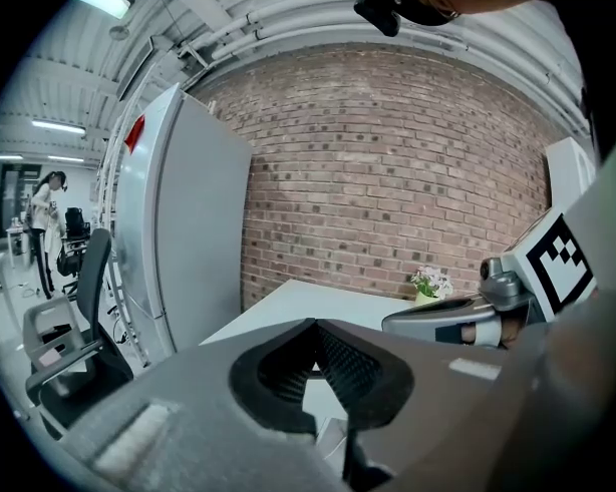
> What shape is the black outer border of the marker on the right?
Square, seen at a tilt
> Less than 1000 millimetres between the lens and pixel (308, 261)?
Yes.
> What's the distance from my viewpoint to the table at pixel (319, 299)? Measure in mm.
I'd estimate 637 millimetres.
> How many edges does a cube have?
A cube has twelve edges.
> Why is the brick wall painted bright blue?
The brick wall isn't blue; it's a reddish-brown colour.
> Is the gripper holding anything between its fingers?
No, the gripper doesn't appear to be holding anything.
